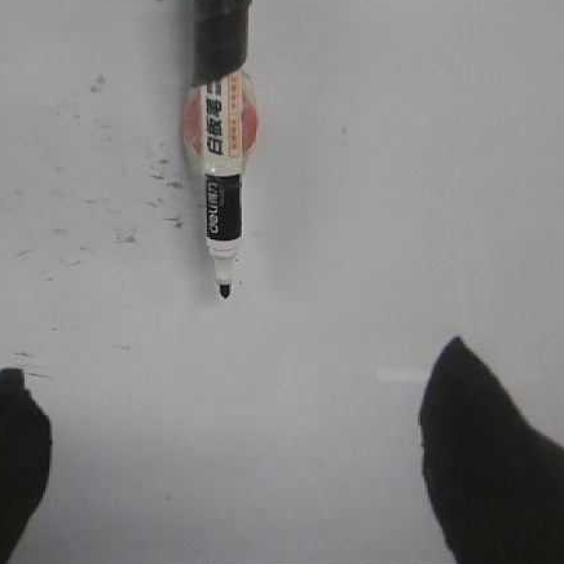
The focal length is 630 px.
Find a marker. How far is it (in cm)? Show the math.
Location: (219, 114)
Edges: (188, 144), (251, 144)
Apparent span = 251 − 188 = 63 px
Physical span ≈ 2.5 cm
Depth = focal length × physical span ÷ apparent span = 630 × 2.5 ÷ 63 = 25.0 cm
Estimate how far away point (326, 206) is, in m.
0.28
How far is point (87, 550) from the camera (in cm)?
37.2
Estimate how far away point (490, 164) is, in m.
0.28
